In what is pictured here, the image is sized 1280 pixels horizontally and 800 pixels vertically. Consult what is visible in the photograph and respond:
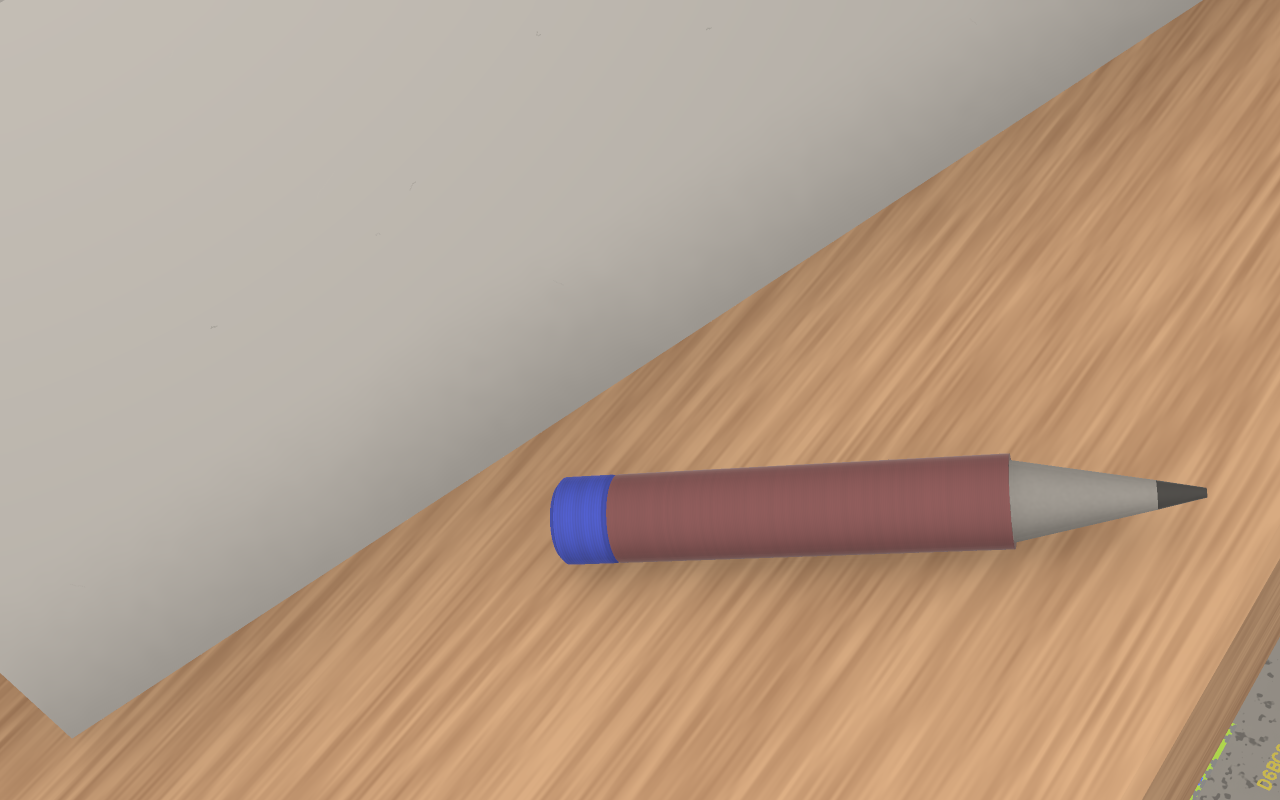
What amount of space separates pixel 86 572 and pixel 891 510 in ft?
0.440

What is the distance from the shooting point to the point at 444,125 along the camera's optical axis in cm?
23.2

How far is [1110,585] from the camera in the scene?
0.224 m

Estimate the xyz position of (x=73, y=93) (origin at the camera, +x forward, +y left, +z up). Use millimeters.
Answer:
(199, 78, 42)

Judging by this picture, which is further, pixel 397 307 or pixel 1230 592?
pixel 397 307

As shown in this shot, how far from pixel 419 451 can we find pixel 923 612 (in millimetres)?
97

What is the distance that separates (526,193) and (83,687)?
11.7 cm

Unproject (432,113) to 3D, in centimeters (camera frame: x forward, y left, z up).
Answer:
(23.0, 3.3, 4.6)

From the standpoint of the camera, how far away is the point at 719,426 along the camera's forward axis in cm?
26.8

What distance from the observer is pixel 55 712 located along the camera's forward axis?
0.836ft

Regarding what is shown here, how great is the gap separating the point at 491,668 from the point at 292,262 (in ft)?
0.248

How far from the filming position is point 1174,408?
0.243m

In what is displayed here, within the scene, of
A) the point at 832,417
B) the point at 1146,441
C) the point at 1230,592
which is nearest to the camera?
the point at 1230,592

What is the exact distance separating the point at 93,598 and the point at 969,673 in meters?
0.146

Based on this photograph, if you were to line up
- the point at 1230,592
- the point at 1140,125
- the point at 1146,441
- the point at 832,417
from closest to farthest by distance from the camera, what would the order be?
the point at 1230,592 < the point at 1146,441 < the point at 832,417 < the point at 1140,125

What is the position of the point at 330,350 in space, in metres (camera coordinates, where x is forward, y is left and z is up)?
(0.244, 0.052, 0.008)

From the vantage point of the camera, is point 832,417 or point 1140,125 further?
point 1140,125

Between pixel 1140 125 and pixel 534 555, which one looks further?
pixel 1140 125

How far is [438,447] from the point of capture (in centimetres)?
26.8

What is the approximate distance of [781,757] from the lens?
0.720 ft

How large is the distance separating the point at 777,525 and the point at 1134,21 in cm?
14.9

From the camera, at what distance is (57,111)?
199 mm

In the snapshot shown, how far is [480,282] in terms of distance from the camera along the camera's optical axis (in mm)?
253
